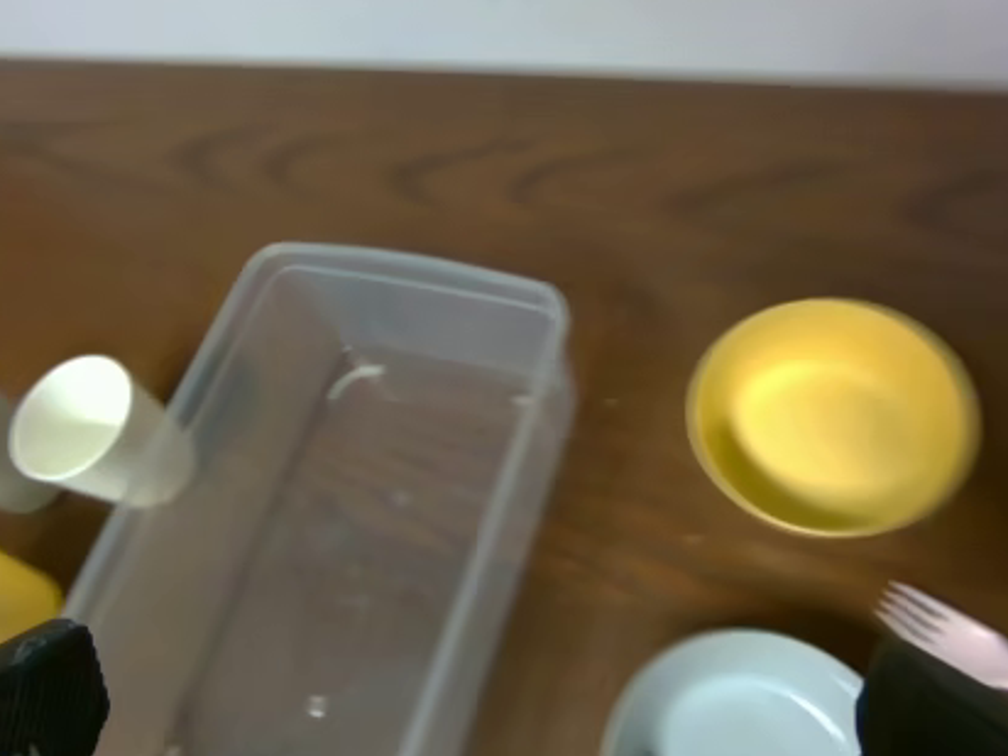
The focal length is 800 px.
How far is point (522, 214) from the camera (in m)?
0.516
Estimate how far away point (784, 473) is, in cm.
39.9
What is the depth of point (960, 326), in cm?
40.6
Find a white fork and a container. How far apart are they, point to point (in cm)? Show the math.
White fork: pixel (921, 617), depth ~ 35.4 cm
Container: pixel (289, 600), depth ~ 44.7 cm
Gap across the image ~ 30.5 cm
Depth gap = 44.7 - 35.4 = 9.3 cm
Total distance = sqrt(gap across the image**2 + depth gap**2) = sqrt(30.5**2 + 9.3**2) = 31.9 cm
